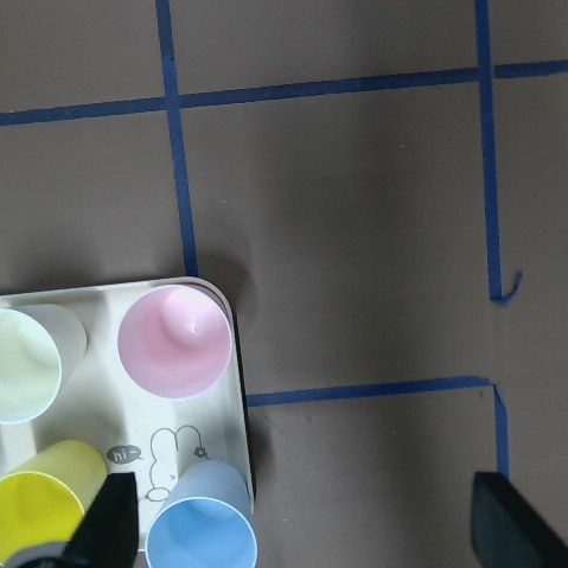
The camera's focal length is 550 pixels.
Input: How far across, left or right, is the pink cup from the jaws? Roughly is fine.
Output: 88 mm left
Input: How far is the pink cup in front of your fingers, counting only the gripper's forward direction? Roughly is fine.
Output: Roughly 282 mm
